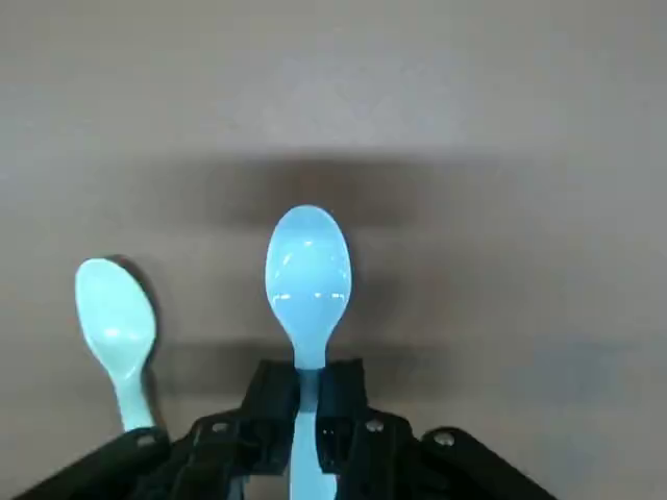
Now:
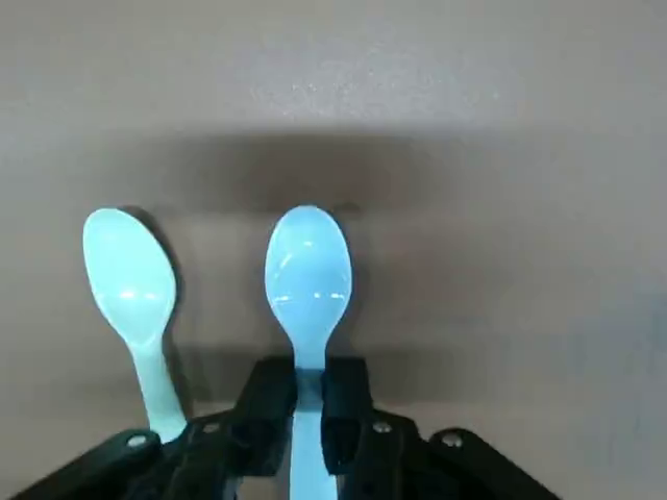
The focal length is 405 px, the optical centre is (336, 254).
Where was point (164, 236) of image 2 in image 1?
[146, 284]
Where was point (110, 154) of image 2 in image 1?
[102, 214]
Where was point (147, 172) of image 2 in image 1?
[133, 229]
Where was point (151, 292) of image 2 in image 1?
[132, 333]
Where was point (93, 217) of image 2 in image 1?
[85, 266]
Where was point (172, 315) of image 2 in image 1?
[151, 350]
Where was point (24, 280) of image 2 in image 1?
[23, 317]
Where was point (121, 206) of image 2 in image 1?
[109, 255]
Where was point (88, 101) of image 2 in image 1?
[85, 170]
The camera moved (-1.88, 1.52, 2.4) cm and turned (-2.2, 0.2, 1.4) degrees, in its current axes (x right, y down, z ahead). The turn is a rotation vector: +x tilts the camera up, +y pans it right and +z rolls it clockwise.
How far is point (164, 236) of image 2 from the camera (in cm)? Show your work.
In image 1: (146, 284)
Lens distortion: small
With the camera's turn undone = (146, 284) rotated by (2.2, -0.2, -1.4) degrees = (145, 273)
Parallax in y = 273 - 236 = 37 px
Pixels from centre = 273 - 254 = 19 px
Depth = (focal length * move down - pixels from centre * move ahead) / parallax = (405 * 1.52 - 19 * 2.4) / 37 = (615.6 - 45.6) / 37 = 570 / 37 = 15.4 cm
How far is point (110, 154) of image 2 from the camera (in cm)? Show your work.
In image 1: (102, 214)
Lens distortion: small
With the camera's turn undone = (102, 214) rotated by (2.2, -0.2, -1.4) degrees = (98, 204)
Parallax in y = 204 - 154 = 50 px
Pixels from centre = 204 - 254 = -50 px
Depth = (focal length * move down - pixels from centre * move ahead) / parallax = (405 * 1.52 - (-50) * 2.4) / 50 = (615.6 - (-120)) / 50 = 735.6 / 50 = 14.7 cm
